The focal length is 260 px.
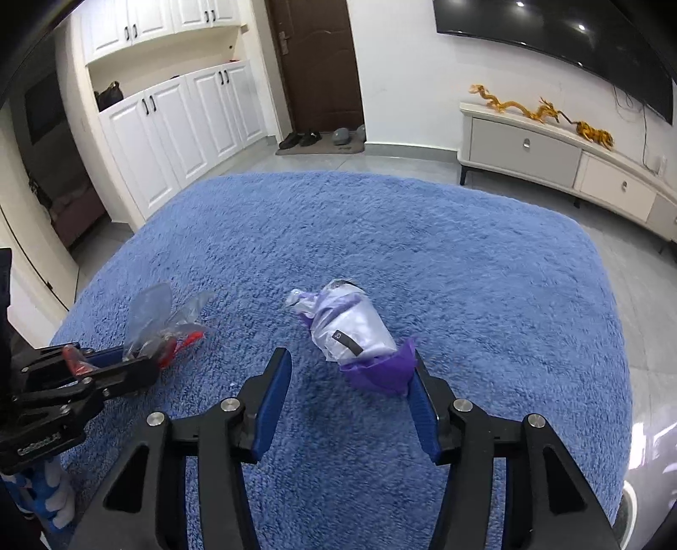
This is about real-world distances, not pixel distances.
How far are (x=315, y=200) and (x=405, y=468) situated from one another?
237mm

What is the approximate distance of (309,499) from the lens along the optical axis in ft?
0.289

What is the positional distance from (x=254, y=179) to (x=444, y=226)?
263 mm

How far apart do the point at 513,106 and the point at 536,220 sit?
128.1 cm

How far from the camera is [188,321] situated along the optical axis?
0.473 ft

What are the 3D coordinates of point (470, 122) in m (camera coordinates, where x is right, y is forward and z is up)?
(0.577, 0.910, 0.755)

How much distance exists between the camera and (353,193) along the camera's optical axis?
250mm

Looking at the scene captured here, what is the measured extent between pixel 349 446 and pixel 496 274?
0.460ft

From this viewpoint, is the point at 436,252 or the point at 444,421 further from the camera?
the point at 436,252

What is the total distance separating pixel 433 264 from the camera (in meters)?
0.171

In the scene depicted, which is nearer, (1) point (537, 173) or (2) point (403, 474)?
(2) point (403, 474)

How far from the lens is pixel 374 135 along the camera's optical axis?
1.469 metres

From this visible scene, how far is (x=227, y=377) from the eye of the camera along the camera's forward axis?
0.444ft

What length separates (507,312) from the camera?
0.136 metres

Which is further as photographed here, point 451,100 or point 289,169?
point 289,169

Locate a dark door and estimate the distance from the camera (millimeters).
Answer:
[317,64], 1629 millimeters

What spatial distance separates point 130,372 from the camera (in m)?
0.106

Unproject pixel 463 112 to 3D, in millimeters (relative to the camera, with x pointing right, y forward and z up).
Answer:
(536, 890, 791)
